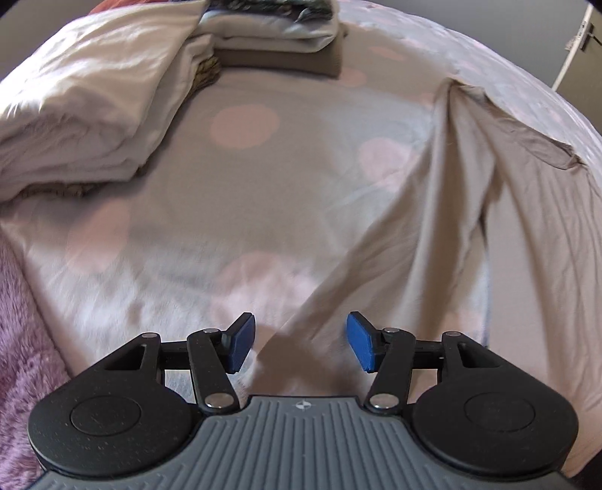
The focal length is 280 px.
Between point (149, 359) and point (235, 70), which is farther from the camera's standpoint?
point (235, 70)

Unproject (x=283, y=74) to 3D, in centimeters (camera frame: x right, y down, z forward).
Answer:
(-2.4, -23.2, 31.7)

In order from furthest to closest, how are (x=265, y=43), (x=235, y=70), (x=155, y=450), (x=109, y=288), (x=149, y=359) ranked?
(x=235, y=70) → (x=265, y=43) → (x=109, y=288) → (x=149, y=359) → (x=155, y=450)

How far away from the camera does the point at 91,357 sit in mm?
139

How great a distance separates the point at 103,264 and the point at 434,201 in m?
0.28

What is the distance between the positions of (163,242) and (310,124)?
0.18 meters

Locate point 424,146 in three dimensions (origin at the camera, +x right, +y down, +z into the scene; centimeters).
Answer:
(13.4, -11.5, 27.1)

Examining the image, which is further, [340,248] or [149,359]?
[340,248]

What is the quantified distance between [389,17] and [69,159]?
939 mm

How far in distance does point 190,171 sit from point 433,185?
220 millimetres

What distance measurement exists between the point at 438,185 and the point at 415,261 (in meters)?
0.09

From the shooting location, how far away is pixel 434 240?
0.679ft

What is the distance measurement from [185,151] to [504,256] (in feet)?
1.00

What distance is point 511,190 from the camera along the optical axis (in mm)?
255

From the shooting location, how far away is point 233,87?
29.7 cm

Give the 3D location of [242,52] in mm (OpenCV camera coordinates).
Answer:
(-79, -263, 298)

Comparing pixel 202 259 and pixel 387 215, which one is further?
pixel 387 215

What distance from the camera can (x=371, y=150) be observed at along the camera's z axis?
255 millimetres

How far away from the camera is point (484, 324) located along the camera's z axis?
6.87 inches

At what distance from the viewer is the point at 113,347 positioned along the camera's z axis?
146 mm

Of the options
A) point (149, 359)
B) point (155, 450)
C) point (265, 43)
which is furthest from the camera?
point (265, 43)

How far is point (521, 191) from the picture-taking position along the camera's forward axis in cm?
25.9

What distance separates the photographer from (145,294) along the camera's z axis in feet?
0.54
